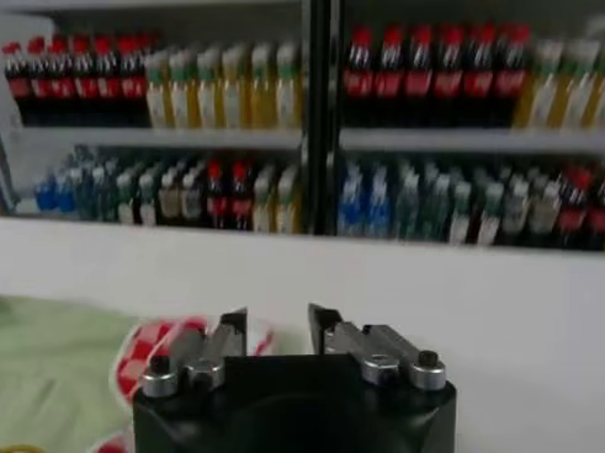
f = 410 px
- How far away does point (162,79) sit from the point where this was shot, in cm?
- 109.3cm
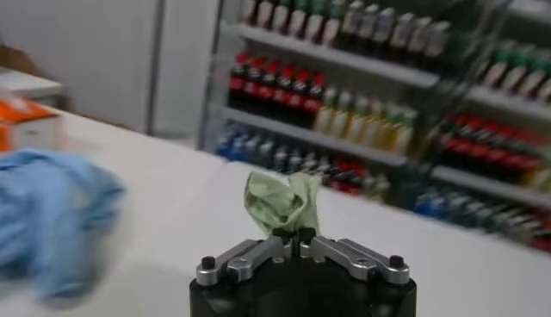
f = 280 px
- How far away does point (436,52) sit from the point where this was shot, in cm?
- 116.6cm
